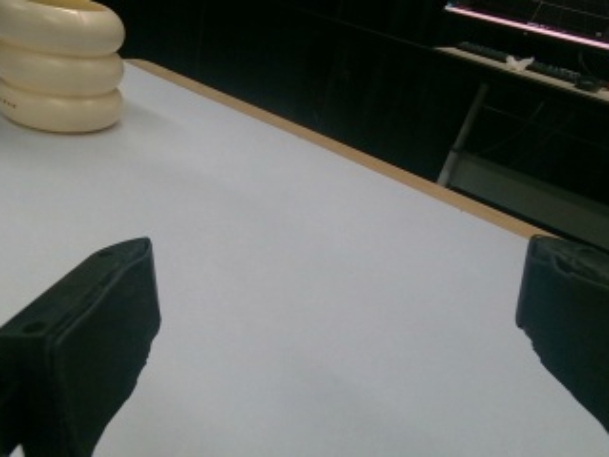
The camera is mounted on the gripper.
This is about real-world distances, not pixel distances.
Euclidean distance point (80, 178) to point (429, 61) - 40 inches
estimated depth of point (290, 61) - 60 inches
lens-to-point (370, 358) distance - 9 inches
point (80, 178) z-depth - 12 inches
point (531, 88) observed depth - 40 inches
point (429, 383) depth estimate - 8 inches
